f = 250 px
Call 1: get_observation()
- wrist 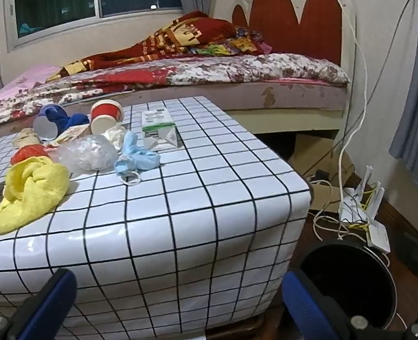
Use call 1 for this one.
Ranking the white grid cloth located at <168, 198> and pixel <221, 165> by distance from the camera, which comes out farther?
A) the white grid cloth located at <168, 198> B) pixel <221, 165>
B
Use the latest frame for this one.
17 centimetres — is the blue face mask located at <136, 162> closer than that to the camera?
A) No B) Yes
A
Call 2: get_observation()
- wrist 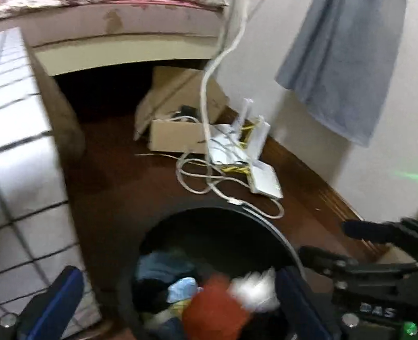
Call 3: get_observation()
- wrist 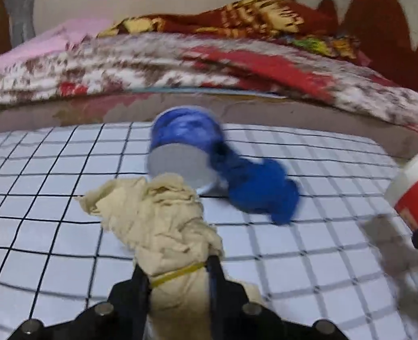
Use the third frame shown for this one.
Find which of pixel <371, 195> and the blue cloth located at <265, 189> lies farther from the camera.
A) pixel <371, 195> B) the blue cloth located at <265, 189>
A
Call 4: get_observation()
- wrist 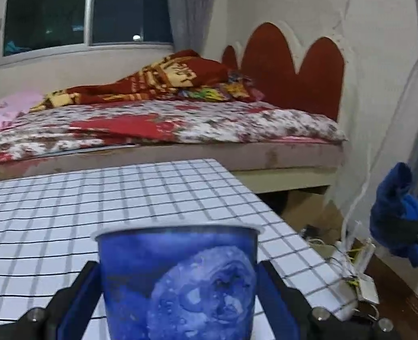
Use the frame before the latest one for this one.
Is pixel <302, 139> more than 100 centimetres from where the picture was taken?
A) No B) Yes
A
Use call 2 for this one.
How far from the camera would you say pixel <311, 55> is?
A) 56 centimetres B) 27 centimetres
A
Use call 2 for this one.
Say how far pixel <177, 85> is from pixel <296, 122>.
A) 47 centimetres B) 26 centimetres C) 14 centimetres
A
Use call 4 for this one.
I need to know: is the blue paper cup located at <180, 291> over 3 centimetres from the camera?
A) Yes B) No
A
